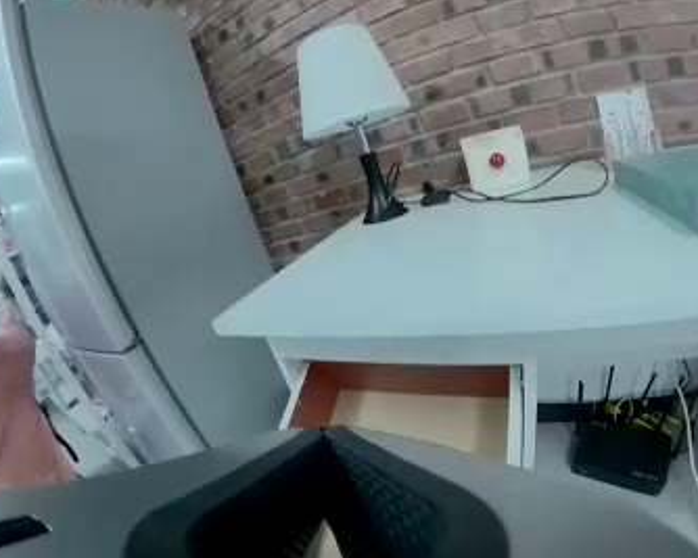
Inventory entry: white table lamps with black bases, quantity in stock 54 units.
What's the camera's distance to the spot at pixel <444, 339>? -> 29.3 cm
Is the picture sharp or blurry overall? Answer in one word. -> Blurry
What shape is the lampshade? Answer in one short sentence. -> It is a tapered cone with a flat top, wider at the bottom.
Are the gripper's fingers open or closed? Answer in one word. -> Closed
For the open drawer seen at <410, 408> and the spot at pixel <57, 419>, whose distance to the camera is larger? -> the spot at pixel <57, 419>
Tell me the distance between the open drawer seen at <410, 408> and the spot at pixel <113, 178>. -> 71.1 cm
Depth to the spot at pixel <630, 274>, please. -> 19.1 cm
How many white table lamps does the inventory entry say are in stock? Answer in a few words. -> 54 units
